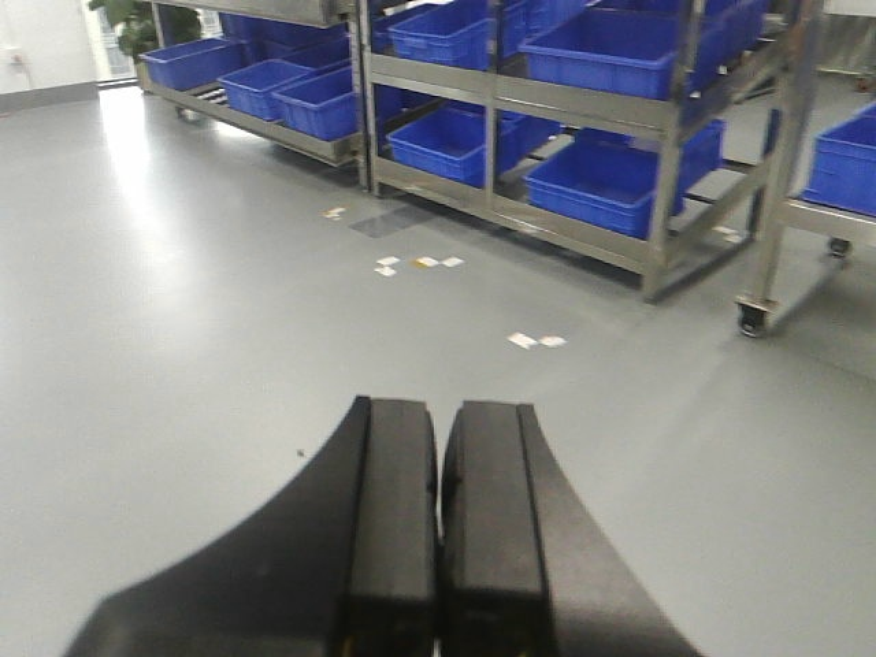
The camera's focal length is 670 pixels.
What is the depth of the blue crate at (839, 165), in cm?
182.8
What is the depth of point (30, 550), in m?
1.257
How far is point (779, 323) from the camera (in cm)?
190.7
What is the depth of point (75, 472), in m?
1.435
